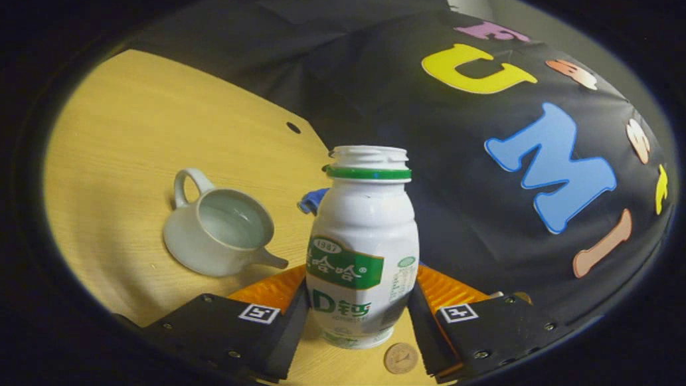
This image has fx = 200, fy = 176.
need distance the bottle at (362, 250) to the point at (429, 230)
In centimetres, please. Return JSON.
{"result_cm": 42.4}
Please tell me whether the bottle at (362, 250) or the point at (433, 252) is farther from the camera. Return JSON.
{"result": "point at (433, 252)"}
Is the point at (429, 230) at less than 33 cm from the camera? Return JSON.
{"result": false}
As seen in the photo, which lies farther from the camera: the point at (486, 146) or the point at (392, 220)? Return JSON.
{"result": "point at (486, 146)"}
Looking at this photo, would you say the point at (339, 295) is nearer to the camera than the point at (448, 175)? Return JSON.
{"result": true}
Give me the range from the camera to the point at (467, 193). In centimetres, please. Return JSON.
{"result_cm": 41.3}
